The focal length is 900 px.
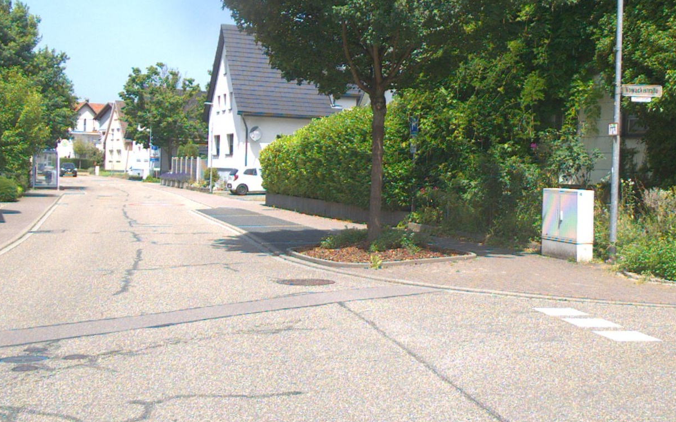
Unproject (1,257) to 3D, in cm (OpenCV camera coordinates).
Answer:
(-571, 75, 1555)

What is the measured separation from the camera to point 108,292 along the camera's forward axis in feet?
36.7

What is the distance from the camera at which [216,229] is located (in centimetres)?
2277

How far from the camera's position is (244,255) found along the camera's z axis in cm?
1602

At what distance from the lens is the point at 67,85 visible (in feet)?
193

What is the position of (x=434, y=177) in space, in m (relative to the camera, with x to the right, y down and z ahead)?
(2.46, -0.82, 22.96)

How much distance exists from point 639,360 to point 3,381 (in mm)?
5073

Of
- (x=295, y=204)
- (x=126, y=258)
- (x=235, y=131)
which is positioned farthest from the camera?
(x=235, y=131)

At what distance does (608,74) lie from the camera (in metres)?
17.5

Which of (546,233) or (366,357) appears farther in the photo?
(546,233)

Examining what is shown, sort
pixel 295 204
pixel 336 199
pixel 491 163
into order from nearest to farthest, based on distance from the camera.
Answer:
pixel 491 163, pixel 336 199, pixel 295 204

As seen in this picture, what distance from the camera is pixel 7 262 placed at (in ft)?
48.7

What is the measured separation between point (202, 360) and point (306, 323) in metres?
1.89

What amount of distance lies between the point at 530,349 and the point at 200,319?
337 cm

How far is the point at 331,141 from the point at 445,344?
1918 cm

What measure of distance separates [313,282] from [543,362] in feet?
17.6

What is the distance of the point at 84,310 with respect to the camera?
982cm

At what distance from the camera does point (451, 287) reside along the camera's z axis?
12087mm

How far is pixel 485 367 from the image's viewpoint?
7122mm

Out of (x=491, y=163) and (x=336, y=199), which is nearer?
(x=491, y=163)

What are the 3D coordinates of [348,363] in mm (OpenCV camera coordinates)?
(80, 1167, 7269)

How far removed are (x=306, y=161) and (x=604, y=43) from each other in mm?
14030

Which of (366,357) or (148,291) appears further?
(148,291)
